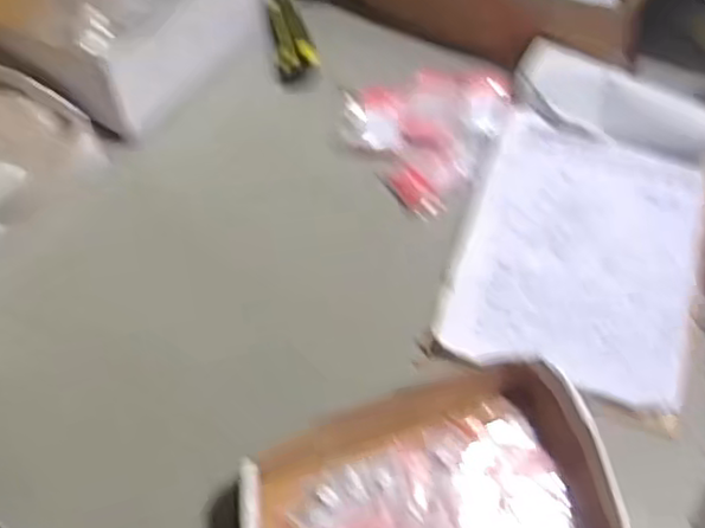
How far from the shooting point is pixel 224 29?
2.696ft

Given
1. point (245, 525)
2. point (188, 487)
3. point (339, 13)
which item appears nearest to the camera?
point (245, 525)

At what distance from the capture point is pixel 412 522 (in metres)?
0.595

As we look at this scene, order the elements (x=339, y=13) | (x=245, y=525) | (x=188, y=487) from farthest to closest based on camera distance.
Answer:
1. (x=339, y=13)
2. (x=188, y=487)
3. (x=245, y=525)

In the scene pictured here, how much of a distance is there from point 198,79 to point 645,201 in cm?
46.1

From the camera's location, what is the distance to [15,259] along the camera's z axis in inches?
27.92

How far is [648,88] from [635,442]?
35.0cm

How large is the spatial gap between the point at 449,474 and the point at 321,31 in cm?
48.6

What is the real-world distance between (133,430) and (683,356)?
473mm

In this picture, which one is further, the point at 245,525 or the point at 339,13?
the point at 339,13

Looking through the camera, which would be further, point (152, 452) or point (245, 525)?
point (152, 452)

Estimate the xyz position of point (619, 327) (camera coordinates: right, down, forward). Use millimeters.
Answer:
(240, 57, 682)

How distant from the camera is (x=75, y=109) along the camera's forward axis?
755 mm

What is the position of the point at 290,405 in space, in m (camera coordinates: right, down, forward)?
(-0.048, 0.119, 0.691)

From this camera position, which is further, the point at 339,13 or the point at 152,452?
the point at 339,13

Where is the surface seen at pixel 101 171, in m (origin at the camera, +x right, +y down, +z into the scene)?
(-0.221, -0.085, 0.753)

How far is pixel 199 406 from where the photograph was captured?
71.1cm

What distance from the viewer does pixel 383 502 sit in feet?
1.991

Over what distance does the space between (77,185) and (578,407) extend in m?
0.471

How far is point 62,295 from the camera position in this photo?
0.730 m

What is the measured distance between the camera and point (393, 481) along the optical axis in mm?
613

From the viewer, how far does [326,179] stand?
30.85 inches

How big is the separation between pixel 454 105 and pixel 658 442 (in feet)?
1.247
